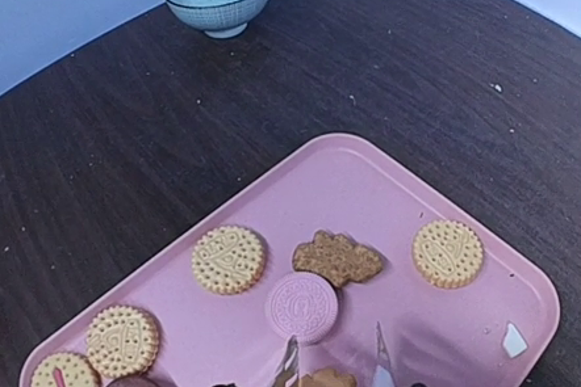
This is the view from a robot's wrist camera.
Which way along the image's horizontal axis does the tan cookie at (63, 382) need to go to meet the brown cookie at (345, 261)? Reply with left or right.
right
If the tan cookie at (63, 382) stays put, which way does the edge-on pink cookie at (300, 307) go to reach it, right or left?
left
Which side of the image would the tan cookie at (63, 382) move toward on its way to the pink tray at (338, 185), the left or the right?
right
